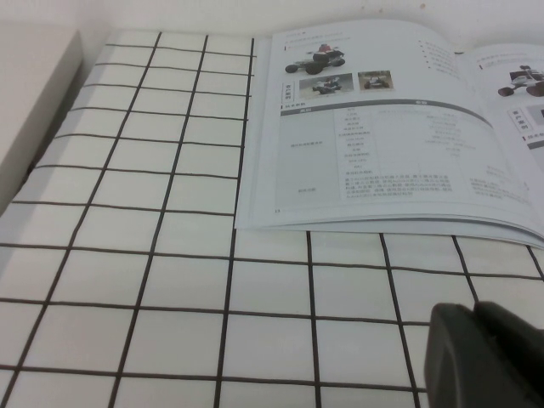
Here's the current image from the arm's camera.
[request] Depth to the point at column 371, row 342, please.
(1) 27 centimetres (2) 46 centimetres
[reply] 1
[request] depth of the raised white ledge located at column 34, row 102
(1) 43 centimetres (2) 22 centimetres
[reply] 1
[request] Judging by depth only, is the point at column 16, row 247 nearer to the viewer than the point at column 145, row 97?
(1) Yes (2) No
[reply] 1
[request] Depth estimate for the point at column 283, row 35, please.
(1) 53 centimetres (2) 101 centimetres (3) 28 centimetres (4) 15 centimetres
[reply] 1
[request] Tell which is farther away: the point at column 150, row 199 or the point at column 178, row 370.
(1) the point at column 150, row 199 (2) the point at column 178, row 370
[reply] 1
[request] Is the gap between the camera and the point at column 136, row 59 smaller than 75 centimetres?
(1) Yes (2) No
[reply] 1
